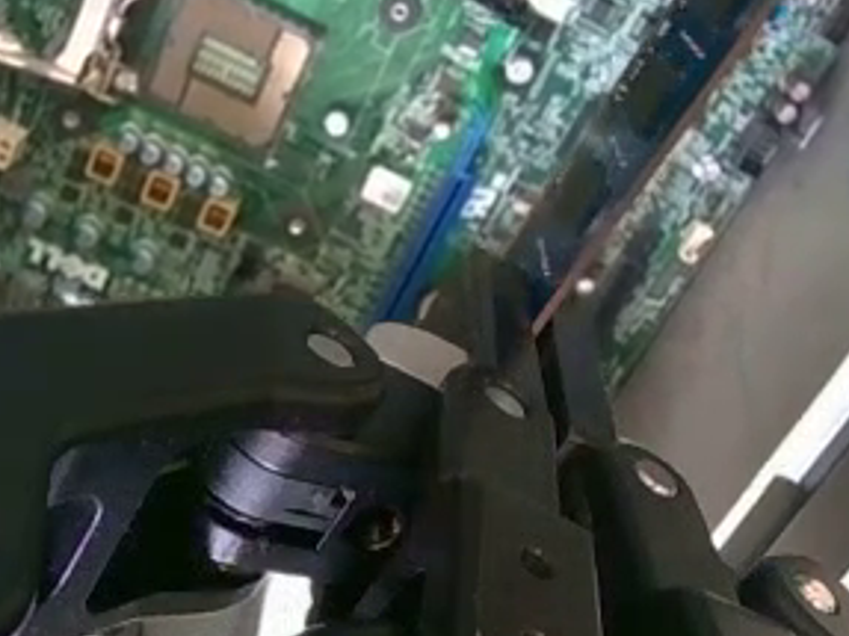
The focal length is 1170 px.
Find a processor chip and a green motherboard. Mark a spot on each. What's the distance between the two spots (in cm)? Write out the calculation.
Processor chip: pixel (226, 69), depth ≈ 34.7 cm
Green motherboard: pixel (326, 122), depth ≈ 35.2 cm
Offset across the image ≈ 3.3 cm
Depth offset = 35.2 - 34.7 = 0.5 cm
Distance = √(offset across the image² + depth offset²) = √(3.3² + 0.5²) = 3.3 cm
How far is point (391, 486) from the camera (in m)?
0.11
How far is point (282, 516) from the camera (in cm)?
10.7
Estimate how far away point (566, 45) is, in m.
0.34
